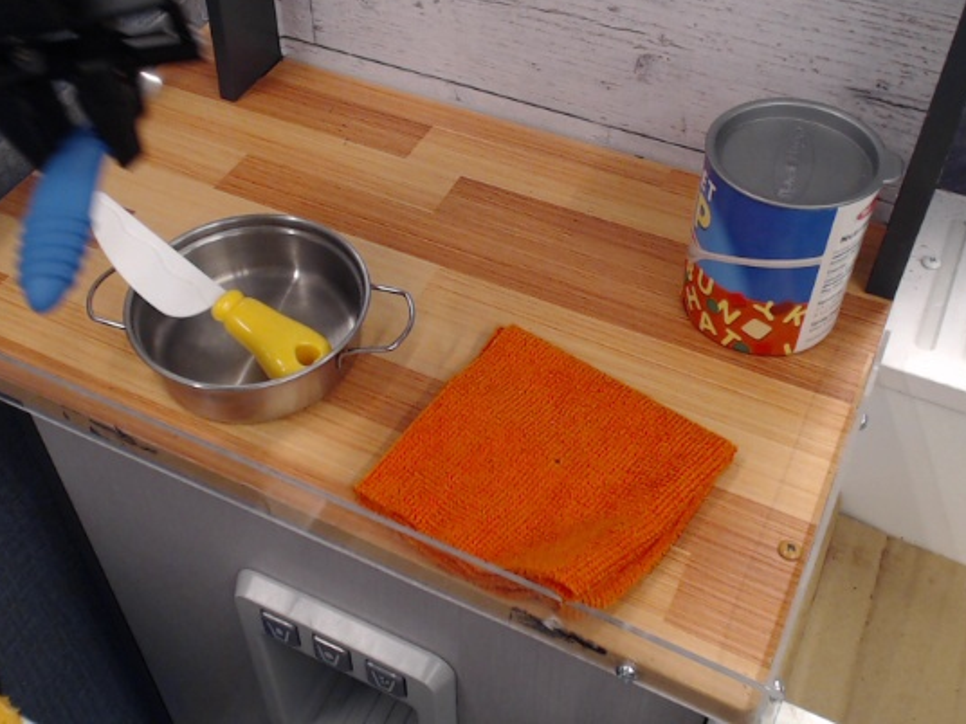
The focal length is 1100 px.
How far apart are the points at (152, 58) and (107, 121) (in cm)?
2.8
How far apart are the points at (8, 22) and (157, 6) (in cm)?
4.5
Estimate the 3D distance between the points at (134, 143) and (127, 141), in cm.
0.3
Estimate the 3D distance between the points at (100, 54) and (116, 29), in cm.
1.2
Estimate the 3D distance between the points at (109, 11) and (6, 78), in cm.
4.4
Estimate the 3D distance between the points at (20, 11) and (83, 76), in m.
0.03
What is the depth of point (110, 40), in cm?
35.4
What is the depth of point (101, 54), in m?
0.35
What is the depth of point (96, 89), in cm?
35.9
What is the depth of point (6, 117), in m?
0.36
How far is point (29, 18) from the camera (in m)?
0.34
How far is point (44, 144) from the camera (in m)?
0.38
